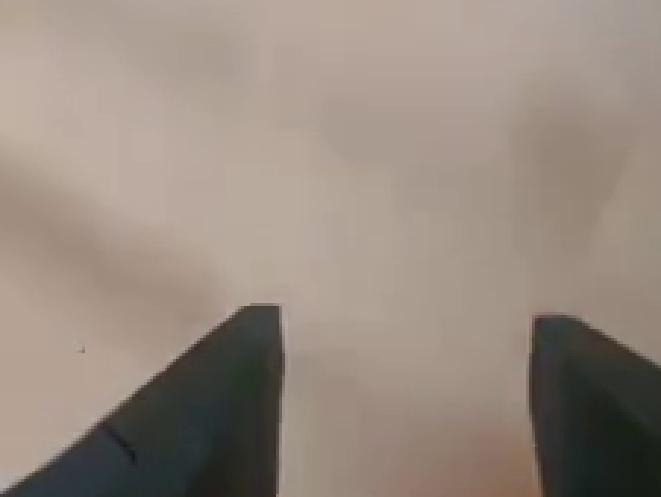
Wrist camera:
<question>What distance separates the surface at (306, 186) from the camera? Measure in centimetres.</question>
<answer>24.2</answer>
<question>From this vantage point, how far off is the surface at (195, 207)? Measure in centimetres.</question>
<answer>25.1</answer>
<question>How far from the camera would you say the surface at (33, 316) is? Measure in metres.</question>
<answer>0.269</answer>
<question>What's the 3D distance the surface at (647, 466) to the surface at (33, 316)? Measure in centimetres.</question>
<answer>22.0</answer>
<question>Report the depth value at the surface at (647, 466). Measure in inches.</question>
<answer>3.1</answer>
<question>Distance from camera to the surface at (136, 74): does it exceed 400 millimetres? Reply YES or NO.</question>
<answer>NO</answer>
